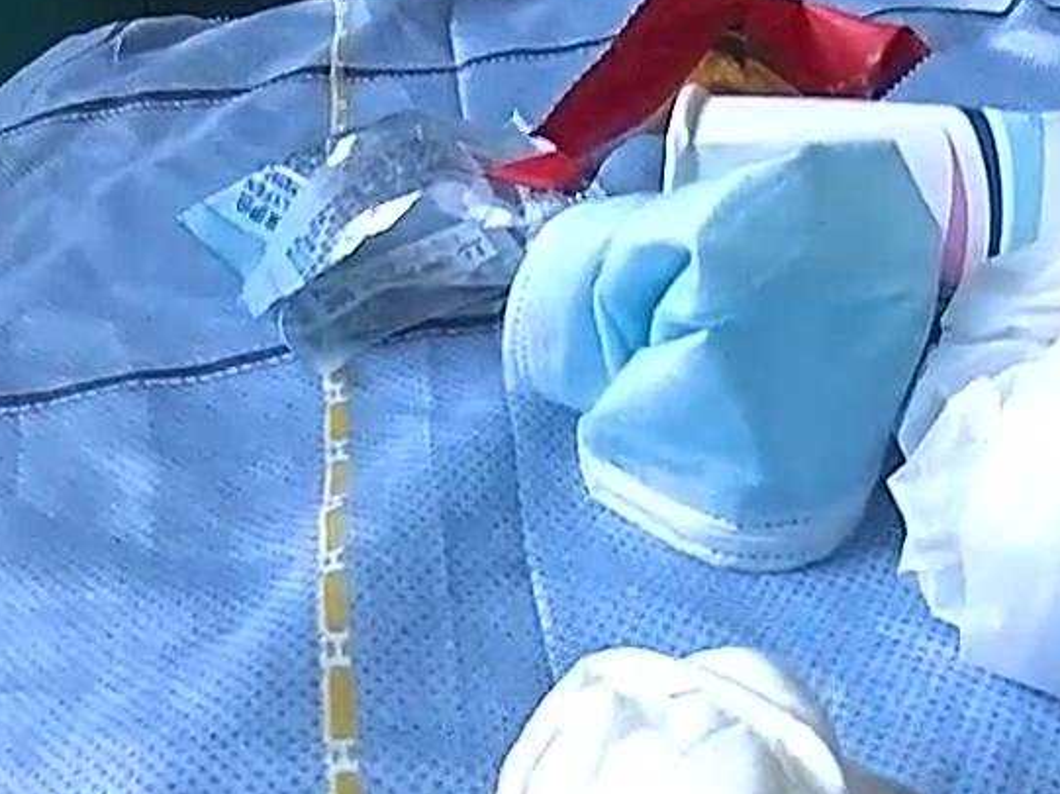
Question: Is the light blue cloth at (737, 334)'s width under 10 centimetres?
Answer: yep

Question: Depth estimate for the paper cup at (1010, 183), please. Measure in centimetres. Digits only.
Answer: 20.2

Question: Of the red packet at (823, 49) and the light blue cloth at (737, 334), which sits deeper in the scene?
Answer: red packet

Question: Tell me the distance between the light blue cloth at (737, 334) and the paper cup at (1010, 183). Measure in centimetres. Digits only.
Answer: 7.0

